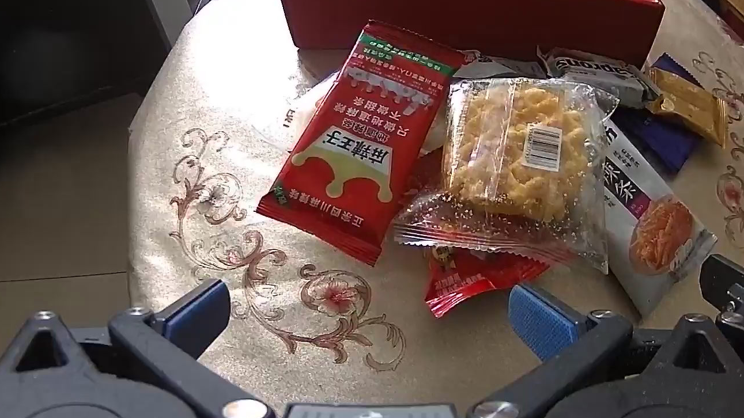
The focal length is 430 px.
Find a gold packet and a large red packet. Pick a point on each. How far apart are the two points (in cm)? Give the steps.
Gold packet: at (688, 105), depth ≈ 23.1 cm
Large red packet: at (366, 142), depth ≈ 20.4 cm
Gap in the image plane ≈ 22.3 cm
Depth gap = 23.1 - 20.4 = 2.7 cm
Total distance = √(gap in the image plane² + depth gap²) = √(22.3² + 2.7²) = 22.5 cm
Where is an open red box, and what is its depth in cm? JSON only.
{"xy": [472, 14], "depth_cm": 26.6}
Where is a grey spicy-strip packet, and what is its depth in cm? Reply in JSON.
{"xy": [649, 217], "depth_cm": 18.9}
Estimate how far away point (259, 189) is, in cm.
24.6
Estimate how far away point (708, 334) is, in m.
0.067
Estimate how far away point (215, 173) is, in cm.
25.7
